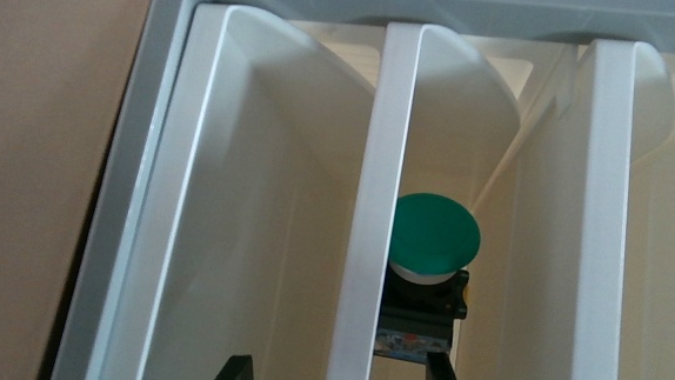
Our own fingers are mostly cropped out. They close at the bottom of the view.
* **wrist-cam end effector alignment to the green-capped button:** Right 3.5 centimeters, up 5.0 centimeters.
